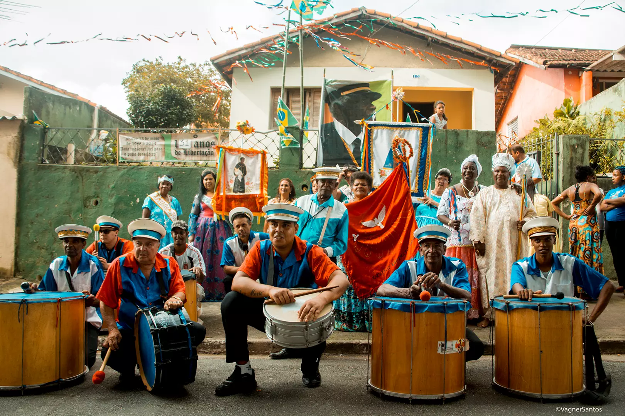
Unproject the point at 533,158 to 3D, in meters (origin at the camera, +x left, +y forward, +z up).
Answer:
(-4.61, 10.31, 1.04)

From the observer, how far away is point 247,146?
11.5 m

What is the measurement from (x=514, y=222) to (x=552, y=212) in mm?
2871

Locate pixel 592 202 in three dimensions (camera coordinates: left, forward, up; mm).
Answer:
(-4337, 7676, 93)

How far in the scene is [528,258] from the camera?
446cm

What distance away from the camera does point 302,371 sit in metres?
4.46

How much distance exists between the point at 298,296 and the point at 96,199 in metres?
7.78

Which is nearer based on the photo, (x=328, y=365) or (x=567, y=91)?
(x=328, y=365)

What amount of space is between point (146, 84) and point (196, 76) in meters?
2.57

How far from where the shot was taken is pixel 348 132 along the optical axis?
34.4 ft

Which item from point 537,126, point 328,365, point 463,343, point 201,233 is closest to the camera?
point 463,343

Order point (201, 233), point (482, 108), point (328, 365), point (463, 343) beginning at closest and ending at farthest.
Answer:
point (463, 343) → point (328, 365) → point (201, 233) → point (482, 108)

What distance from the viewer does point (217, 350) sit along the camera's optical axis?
19.0 ft

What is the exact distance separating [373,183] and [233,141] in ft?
12.2

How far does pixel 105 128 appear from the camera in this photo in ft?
40.1

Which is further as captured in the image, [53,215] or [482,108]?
[482,108]

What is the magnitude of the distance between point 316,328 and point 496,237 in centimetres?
343

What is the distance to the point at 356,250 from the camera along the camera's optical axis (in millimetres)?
6426

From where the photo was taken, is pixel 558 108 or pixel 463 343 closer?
pixel 463 343

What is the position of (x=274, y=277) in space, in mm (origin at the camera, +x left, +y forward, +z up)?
(336, 4324, -609)

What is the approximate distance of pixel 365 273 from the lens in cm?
631

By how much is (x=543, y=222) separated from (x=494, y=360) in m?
1.29

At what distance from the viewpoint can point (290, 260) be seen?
171 inches
